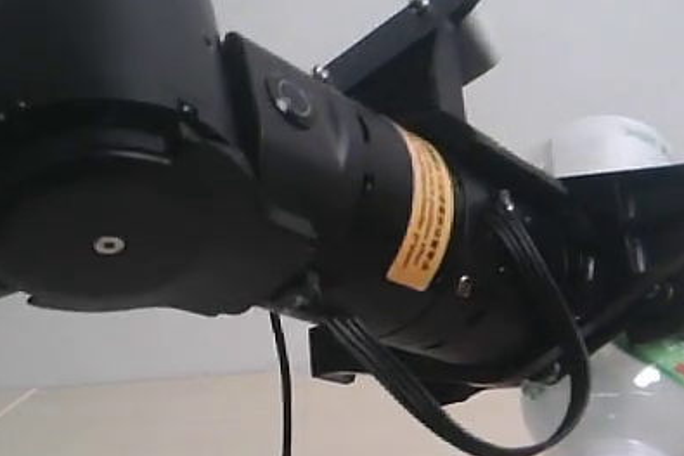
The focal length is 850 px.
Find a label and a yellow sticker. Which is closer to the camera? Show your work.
Label: pixel (676, 358), depth: about 28.4 cm
Yellow sticker: pixel (418, 260), depth: about 23.0 cm
Compare the depths: 23.0 < 28.4
Answer: yellow sticker
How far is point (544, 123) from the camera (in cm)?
66.7
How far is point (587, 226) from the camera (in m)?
0.262
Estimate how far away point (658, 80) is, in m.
0.620
